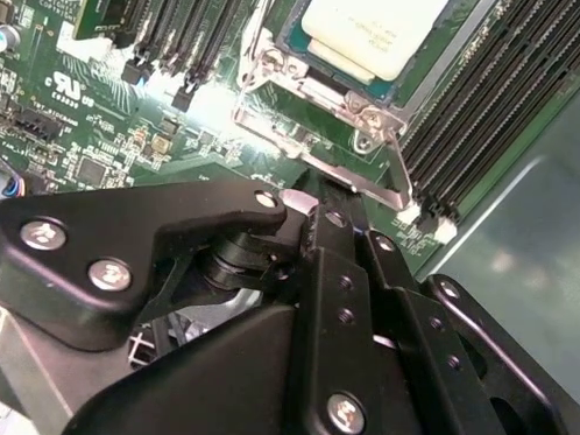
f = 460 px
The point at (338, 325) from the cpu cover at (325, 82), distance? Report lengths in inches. approx. 4.9 inches
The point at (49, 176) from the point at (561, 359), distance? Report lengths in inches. approx. 8.6 inches
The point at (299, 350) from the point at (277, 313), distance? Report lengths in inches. approx. 0.5 inches
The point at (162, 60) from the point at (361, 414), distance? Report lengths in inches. approx. 6.1 inches
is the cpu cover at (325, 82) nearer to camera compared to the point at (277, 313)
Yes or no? no
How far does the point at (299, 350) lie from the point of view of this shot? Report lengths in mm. approx. 74 millimeters
